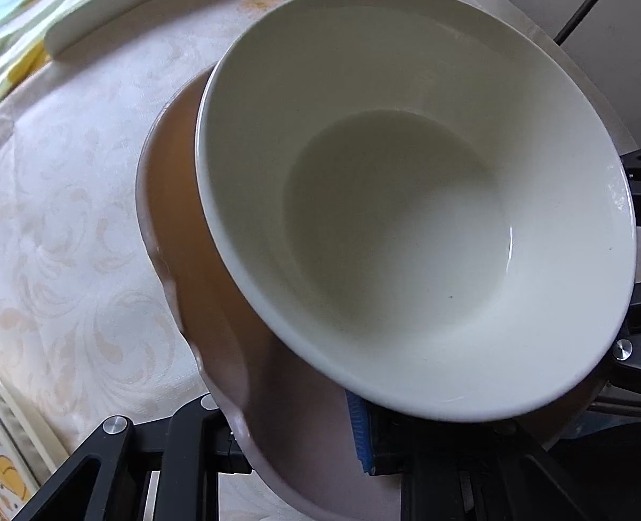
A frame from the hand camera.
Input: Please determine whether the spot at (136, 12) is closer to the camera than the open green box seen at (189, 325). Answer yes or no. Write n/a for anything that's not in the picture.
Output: n/a
Input: What depth would a depth sensor at the camera report for the spot at (299, 214)?
Output: About 9.2 cm
Input: Locate the table and estimate the distance from the camera (cm). Write n/a for anything that's not in the picture.
Output: (43, 230), 13.1 cm
